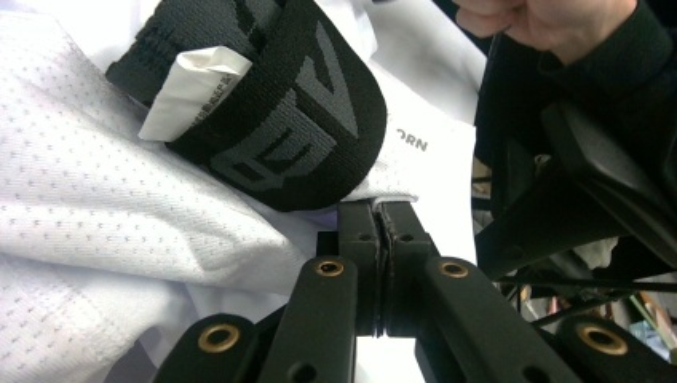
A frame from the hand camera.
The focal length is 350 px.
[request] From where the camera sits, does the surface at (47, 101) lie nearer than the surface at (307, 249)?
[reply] Yes.
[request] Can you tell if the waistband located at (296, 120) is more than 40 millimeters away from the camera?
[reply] Yes.
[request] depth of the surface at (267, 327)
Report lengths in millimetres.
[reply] 61 millimeters.
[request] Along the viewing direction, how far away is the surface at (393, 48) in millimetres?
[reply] 255 millimeters.
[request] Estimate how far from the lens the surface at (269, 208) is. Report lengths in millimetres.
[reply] 104 millimeters.
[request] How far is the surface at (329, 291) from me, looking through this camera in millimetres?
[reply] 64 millimeters.
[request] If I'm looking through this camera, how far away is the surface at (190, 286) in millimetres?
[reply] 95 millimeters.
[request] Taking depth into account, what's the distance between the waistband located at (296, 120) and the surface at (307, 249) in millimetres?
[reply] 45 millimeters.
